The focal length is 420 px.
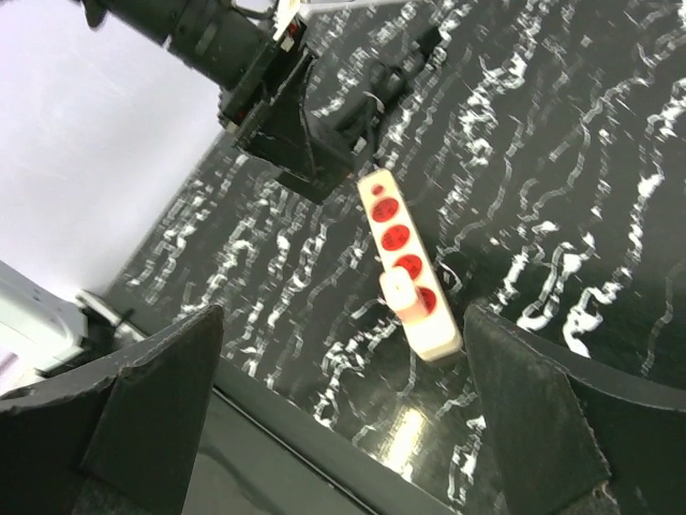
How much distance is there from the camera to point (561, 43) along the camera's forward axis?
1.819 feet

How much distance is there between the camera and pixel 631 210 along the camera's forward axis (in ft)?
1.34

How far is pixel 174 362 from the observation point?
109 millimetres

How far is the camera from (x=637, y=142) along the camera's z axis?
44.0 centimetres

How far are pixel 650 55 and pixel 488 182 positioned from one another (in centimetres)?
23.7

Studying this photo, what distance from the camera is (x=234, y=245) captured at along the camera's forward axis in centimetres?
64.8

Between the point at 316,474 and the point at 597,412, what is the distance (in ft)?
1.32

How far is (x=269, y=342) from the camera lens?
0.53 meters

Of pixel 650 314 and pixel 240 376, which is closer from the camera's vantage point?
pixel 650 314

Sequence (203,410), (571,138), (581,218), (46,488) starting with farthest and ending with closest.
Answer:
1. (571,138)
2. (581,218)
3. (203,410)
4. (46,488)

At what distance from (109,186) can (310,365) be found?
54.6 cm

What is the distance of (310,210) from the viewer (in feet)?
2.00

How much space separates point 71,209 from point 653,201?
0.84m

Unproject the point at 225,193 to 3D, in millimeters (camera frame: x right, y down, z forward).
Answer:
(-210, -118, 724)

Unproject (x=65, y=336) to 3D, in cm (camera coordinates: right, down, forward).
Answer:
(-30.4, 8.0, 44.8)

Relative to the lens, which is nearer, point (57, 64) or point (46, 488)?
point (46, 488)

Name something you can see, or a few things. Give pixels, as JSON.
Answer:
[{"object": "strip", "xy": [407, 268]}]

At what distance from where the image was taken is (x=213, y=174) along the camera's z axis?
0.77m
